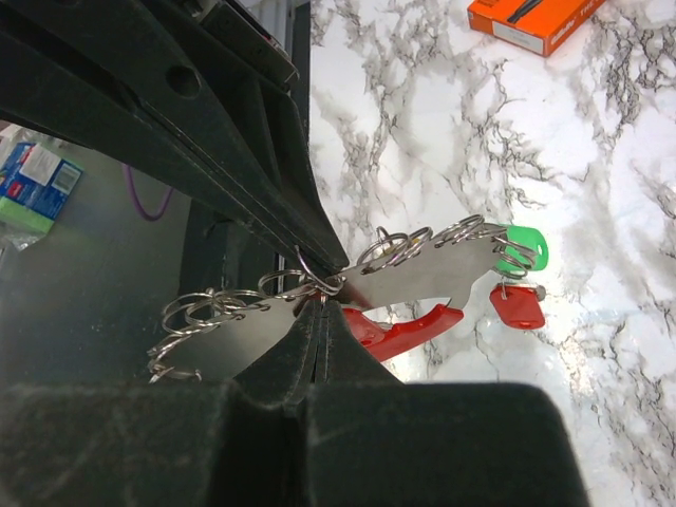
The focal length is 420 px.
Determine whether the spot at (245,97) is positioned farther from the camera than the spot at (247,287). Answer yes or no.
No
Let me know whether the spot at (654,443) is farther from the camera than 6 inches. Answer yes or no.
Yes
Which is farther from the spot the photo was taken from, the spot at (452,209) or the spot at (93,248)? Answer in a sentence.
Comparing the spot at (93,248) and the spot at (452,209), the more distant object is the spot at (93,248).
which one is more distant the spot at (407,363) or the spot at (315,273)
Answer in a sentence.
Of the pair the spot at (407,363) and the spot at (315,273), the one farther out is the spot at (407,363).
What is the distance between the spot at (247,287) and the spot at (315,273), measured point to point, in inches? Answer in a sentence.
Going straight from the spot at (247,287) to the spot at (315,273) covers 11.5 inches.
